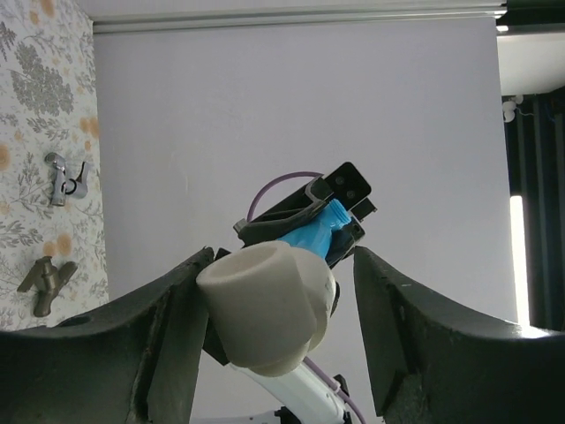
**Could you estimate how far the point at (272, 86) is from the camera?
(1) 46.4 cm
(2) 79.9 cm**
2

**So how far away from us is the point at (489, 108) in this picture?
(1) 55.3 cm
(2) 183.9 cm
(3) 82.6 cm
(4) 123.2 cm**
3

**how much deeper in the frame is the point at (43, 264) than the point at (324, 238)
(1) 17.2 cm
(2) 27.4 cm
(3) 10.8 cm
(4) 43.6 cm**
2

